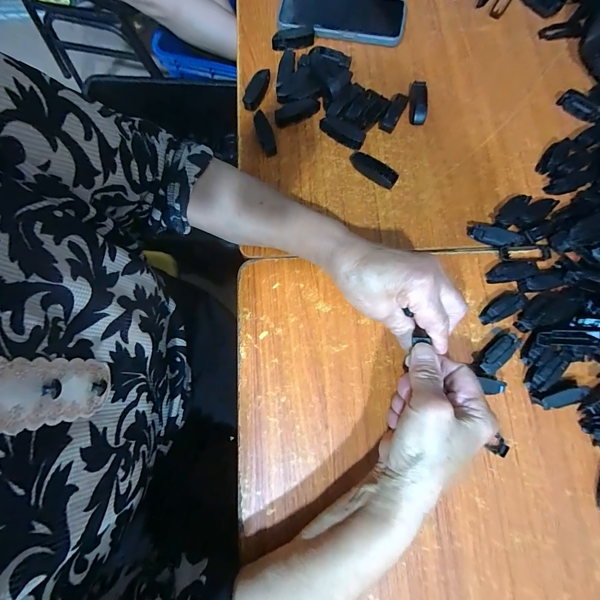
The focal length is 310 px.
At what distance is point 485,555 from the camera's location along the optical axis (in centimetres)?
29.2

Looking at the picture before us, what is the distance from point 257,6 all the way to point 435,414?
533 millimetres

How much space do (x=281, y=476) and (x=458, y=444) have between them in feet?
0.526

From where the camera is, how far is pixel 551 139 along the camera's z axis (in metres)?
0.380

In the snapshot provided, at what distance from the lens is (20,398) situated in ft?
0.562

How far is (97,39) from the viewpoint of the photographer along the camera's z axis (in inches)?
31.05

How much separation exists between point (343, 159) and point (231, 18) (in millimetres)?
466

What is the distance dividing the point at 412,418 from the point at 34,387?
0.240 meters

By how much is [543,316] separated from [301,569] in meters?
0.303

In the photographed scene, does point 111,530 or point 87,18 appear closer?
point 111,530

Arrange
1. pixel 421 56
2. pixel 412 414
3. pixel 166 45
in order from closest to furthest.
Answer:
pixel 412 414 < pixel 421 56 < pixel 166 45

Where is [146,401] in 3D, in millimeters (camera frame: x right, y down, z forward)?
(-133, 87, 275)

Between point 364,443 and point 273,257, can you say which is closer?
point 364,443

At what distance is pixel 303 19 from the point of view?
0.390 meters

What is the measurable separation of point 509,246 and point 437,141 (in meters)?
0.148

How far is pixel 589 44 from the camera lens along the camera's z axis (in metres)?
0.382

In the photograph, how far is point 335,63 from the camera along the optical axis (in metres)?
0.371

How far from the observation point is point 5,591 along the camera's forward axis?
0.512 ft

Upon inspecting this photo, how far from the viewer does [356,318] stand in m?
0.325

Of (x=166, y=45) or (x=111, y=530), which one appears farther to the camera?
(x=166, y=45)

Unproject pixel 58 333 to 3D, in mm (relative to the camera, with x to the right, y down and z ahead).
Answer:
(-157, 22, 202)

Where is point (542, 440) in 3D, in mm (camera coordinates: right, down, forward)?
(231, 133, 312)

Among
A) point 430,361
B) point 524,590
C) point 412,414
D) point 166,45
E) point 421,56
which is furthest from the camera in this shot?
point 166,45
